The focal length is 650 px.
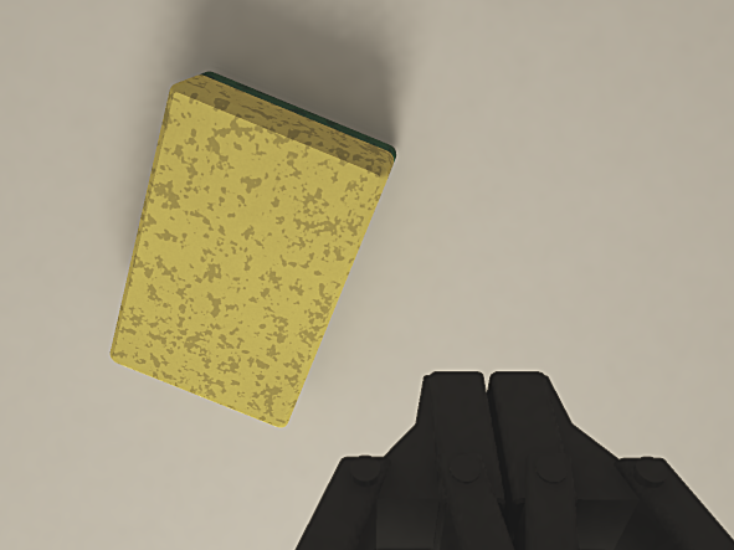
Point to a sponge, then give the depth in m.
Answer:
[245, 245], 0.175 m

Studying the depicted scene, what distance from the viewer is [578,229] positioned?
0.608ft

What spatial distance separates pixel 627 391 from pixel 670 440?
0.92 inches

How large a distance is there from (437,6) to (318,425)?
141 millimetres

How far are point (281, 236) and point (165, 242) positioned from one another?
3.3 centimetres

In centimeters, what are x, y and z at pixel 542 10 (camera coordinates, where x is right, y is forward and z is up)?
(4.4, 16.3, 6.6)

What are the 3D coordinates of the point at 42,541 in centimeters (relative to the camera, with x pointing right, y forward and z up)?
(-13.8, 27.5, -11.3)

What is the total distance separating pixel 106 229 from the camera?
0.21m

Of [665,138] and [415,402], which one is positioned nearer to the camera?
[665,138]

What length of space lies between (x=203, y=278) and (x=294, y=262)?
28 mm

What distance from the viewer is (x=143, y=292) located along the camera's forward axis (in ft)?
0.61

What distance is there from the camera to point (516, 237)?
18.9 centimetres

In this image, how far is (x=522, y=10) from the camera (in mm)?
164

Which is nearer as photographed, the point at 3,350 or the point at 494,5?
the point at 494,5

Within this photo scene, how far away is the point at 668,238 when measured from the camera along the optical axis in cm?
18.3

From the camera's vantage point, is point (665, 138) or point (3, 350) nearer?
point (665, 138)

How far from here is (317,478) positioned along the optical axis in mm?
238

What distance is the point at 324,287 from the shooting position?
6.98 inches
